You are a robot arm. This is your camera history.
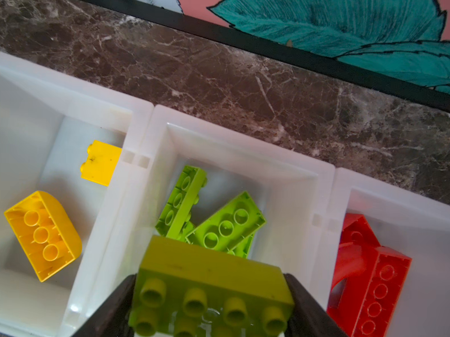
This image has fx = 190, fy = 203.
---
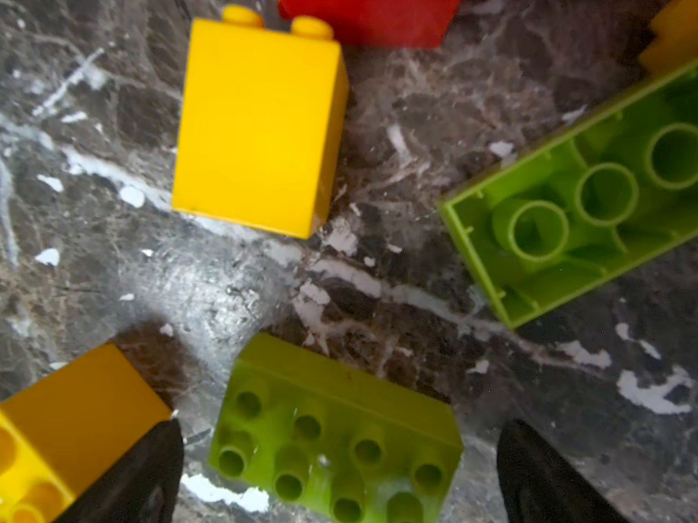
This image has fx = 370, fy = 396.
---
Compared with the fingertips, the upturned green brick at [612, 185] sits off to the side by 6 centimeters to the right.
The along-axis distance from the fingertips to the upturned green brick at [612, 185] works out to 2 centimeters.
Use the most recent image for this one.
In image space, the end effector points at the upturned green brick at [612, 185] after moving up.
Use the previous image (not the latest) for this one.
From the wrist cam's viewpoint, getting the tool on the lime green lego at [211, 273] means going up.
